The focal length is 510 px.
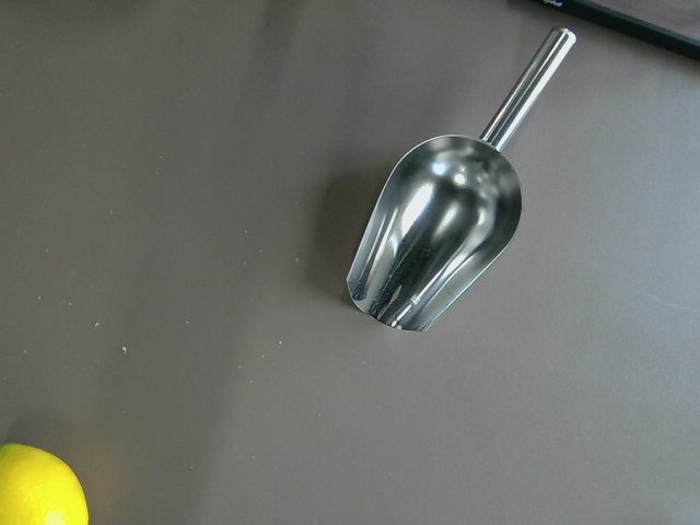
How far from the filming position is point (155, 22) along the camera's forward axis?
0.377 meters

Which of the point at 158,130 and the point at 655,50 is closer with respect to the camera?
the point at 158,130

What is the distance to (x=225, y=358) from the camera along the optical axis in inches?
14.73

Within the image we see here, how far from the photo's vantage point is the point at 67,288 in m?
0.367

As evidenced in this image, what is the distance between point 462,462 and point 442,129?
25.5 cm

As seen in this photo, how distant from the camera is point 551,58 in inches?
13.38

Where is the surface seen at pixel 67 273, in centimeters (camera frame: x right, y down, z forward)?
(-20.7, 1.0, 36.8)

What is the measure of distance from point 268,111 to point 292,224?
0.088 m

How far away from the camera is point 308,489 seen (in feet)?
1.233

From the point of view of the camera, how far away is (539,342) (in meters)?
0.391

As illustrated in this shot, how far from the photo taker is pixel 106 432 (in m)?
0.367

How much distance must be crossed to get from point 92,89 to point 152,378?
0.218 m

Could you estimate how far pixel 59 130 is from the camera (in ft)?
1.214

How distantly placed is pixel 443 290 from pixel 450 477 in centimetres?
14.5

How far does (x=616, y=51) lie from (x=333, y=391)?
348mm

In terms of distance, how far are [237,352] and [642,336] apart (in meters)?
0.314

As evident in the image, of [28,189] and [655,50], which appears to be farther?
[655,50]

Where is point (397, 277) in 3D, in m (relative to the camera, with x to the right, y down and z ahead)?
(0.034, 0.012, 0.367)

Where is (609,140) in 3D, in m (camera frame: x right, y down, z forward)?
(0.204, -0.095, 0.400)

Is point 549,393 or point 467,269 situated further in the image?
point 549,393

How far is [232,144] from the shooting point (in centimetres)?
37.9
